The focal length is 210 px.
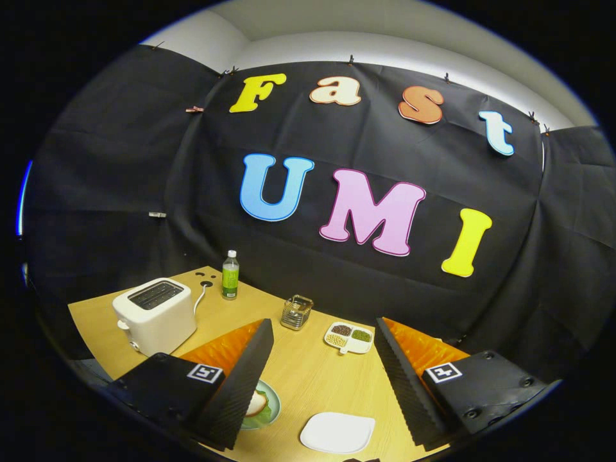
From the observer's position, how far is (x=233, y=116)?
35.94 inches

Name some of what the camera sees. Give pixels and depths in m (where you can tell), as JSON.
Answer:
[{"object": "white tray", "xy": [338, 432]}, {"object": "green bottle", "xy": [231, 274], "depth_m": 0.732}, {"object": "small glass cup", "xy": [296, 312]}, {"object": "white toaster", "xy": [152, 314]}, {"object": "green plate", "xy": [270, 410]}, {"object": "wooden table", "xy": [310, 378], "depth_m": 0.403}]

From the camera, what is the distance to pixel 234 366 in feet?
0.254

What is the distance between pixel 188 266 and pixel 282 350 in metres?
0.879

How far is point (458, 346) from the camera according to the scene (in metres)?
0.663

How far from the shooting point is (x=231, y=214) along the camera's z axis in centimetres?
94.2

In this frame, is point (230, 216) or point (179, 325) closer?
point (179, 325)

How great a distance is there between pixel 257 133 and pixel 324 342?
101.4 centimetres

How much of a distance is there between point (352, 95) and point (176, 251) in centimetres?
130.4

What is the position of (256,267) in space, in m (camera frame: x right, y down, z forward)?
(-0.236, 0.185, 0.920)

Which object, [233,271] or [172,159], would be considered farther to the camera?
[172,159]

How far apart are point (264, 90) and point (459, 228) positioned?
46.55 inches

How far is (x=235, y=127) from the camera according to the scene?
35.84 inches

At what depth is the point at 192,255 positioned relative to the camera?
106.1 cm

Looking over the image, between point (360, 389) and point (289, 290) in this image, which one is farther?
point (289, 290)

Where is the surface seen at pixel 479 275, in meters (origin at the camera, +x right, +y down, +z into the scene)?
(0.673, 0.197, 0.609)

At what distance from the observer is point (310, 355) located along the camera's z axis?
502mm

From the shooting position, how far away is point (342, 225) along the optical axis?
2.523 ft
